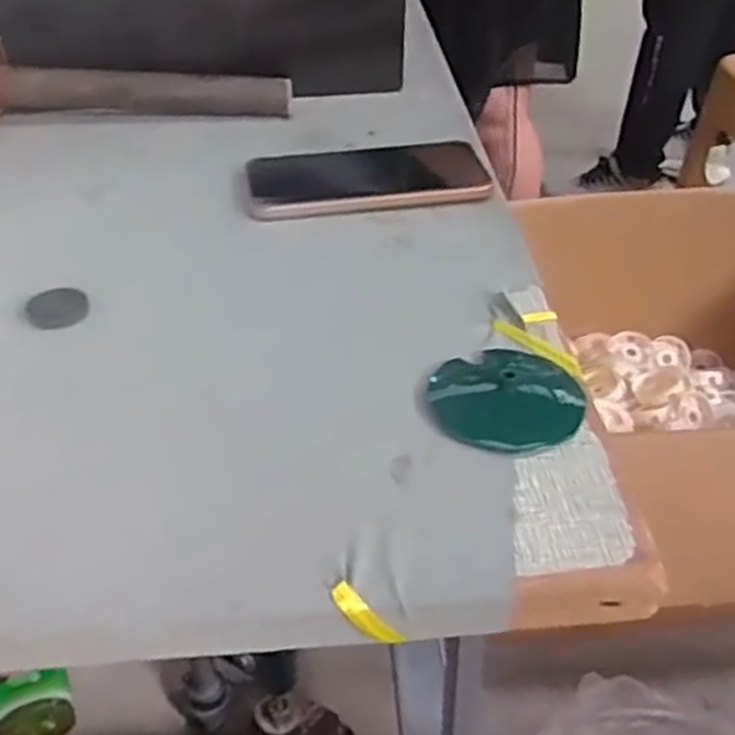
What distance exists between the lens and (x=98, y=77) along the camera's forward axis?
0.69 meters

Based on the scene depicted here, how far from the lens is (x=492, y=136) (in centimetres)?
132.8

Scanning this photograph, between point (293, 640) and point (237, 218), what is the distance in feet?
1.07

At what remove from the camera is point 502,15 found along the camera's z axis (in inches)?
45.23

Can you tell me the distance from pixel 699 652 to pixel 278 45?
0.88m

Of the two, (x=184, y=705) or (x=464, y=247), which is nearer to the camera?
(x=464, y=247)

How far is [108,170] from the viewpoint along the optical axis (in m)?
0.62

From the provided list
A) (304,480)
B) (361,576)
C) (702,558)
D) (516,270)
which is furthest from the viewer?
(702,558)

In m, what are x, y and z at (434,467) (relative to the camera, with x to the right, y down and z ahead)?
(0.030, 0.046, 0.391)

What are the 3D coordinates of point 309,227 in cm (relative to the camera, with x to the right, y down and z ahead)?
(-3.8, -9.2, 57.3)

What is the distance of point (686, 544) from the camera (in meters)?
1.36

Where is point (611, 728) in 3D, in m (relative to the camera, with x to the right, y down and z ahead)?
(0.286, 0.422, 0.998)

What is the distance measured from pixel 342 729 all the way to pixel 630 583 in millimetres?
737

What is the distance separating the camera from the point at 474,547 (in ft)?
1.15

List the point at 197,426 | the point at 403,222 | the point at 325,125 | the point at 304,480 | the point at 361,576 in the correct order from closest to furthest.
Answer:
the point at 361,576 < the point at 304,480 < the point at 197,426 < the point at 403,222 < the point at 325,125

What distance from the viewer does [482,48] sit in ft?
3.86

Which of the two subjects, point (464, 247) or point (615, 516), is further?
point (464, 247)

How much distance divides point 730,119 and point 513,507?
4.155ft

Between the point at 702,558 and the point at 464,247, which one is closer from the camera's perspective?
the point at 464,247

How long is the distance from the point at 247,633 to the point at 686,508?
1.14 meters

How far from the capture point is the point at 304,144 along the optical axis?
25.88 inches

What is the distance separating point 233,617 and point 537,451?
15.8 cm

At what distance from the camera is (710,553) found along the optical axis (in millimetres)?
1354
